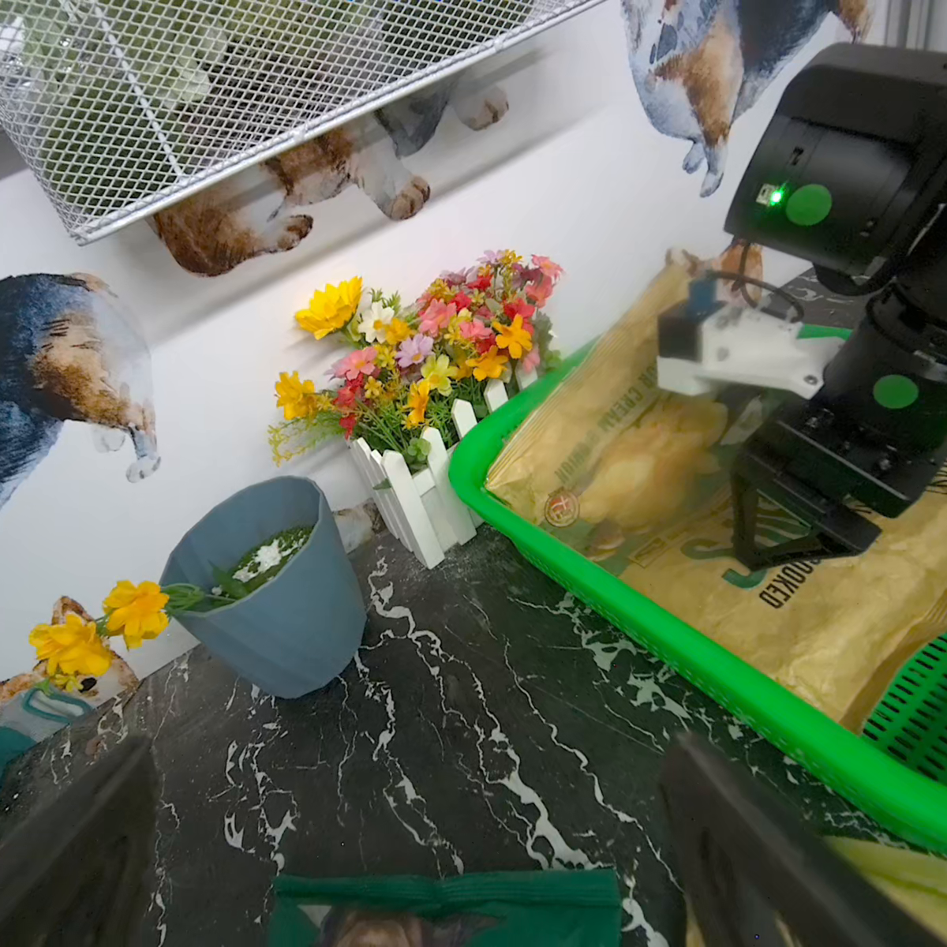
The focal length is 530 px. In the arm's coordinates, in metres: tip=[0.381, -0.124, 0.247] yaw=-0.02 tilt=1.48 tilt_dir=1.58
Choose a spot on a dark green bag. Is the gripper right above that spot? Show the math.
Dark green bag: pixel (446, 901)
Where the gripper would land: below the image
Gap right in the image: about -0.062 m
Gap up in the image: about 0.063 m
Image right, in the arm's axes = (cos(yaw), sin(yaw)) = (cos(-0.02), sin(-0.02)) = (1.000, -0.020)
Image up, in the arm's axes = (-sin(yaw), cos(yaw)) = (0.020, 1.000)
Move = gap right * image right + gap up * image up = -0.062 * (1.000, -0.020) + 0.063 * (0.020, 1.000) = (-0.061, 0.064) m
New position = tip + move = (0.381, -0.124) + (-0.061, 0.064) = (0.320, -0.060) m
Length of the move = sqrt((-0.061)^2 + 0.064^2) = 0.088 m
Lined up (within 0.02 m)? 0.088 >= 0.02, so no
